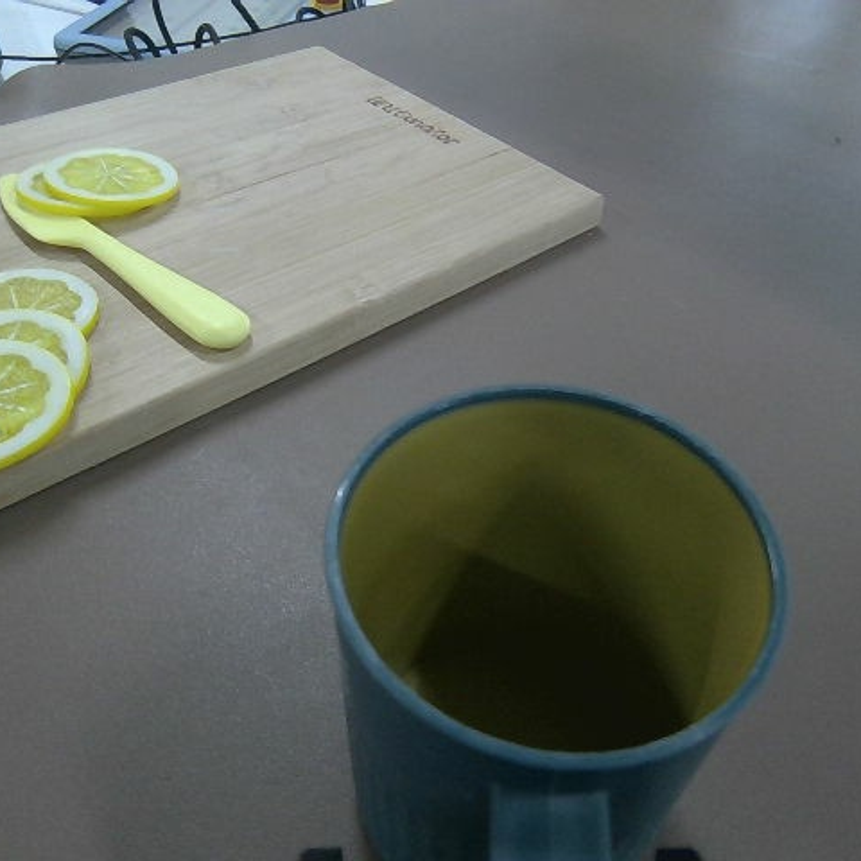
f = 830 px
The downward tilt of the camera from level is 44 deg.
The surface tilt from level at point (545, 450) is 85 deg.
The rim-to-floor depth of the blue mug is 9 cm.
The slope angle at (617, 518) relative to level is 86 deg.
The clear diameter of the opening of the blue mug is 8 cm.
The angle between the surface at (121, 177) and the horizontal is 9 deg.
